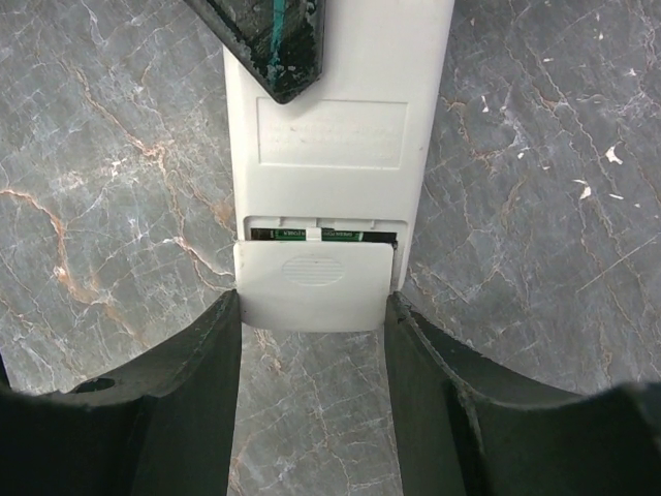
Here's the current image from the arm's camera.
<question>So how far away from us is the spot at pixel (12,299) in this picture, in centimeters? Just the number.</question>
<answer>23.2</answer>
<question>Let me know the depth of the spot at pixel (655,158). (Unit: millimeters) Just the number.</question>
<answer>249</answer>
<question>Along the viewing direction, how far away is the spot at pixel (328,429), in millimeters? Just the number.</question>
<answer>245</answer>
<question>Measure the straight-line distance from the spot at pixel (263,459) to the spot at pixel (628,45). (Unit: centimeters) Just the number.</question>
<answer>30.2</answer>
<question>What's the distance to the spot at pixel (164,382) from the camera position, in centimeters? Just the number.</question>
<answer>7.5</answer>
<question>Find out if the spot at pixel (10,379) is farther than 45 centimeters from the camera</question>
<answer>no</answer>
